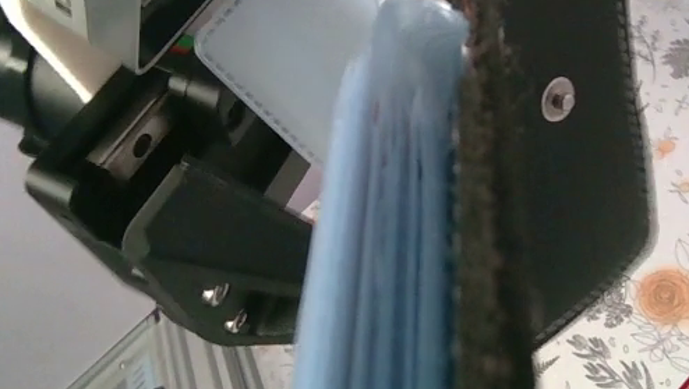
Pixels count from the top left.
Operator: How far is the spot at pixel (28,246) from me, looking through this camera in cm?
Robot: 66.0 cm.
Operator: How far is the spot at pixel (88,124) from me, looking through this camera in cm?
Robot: 13.4 cm.
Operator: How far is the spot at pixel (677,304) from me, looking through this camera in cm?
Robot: 39.8 cm.
